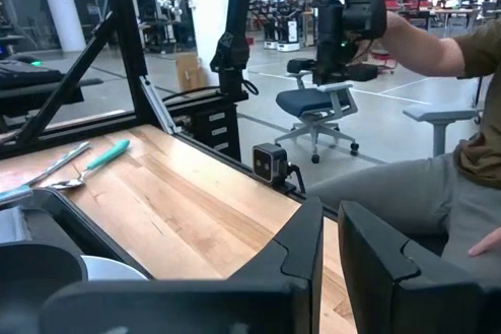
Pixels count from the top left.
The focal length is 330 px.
How far past the fingertips, in the pointing direction, is the dark bowl @ <25, 269>? Answer in centimeters. A rough figure will do. Answer: 10 cm
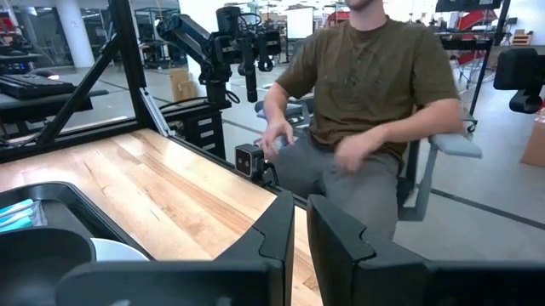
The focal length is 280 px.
How far past the fingertips, in the pointing direction, is the dark bowl @ <44, 251>? Answer in centimeters. A rough figure will do. Answer: 10 cm
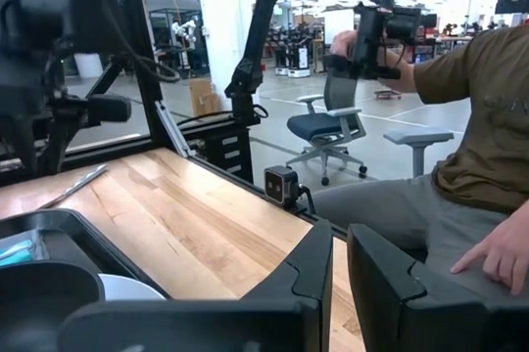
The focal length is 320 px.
How far past the fingertips, in the pointing direction, is the dark bowl @ <43, 288>? Answer in centimeters. A rough figure will do. Answer: 10 cm
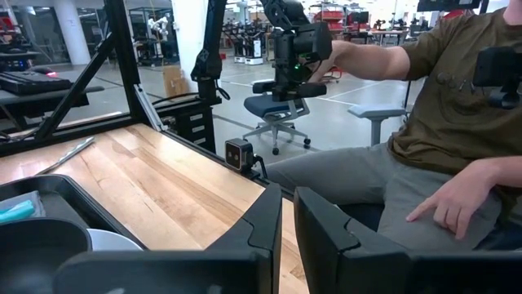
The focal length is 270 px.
How far past the fingertips, in the pointing direction, is the dark bowl @ <41, 241>? Answer in centimeters. A rough figure will do. Answer: 10 cm
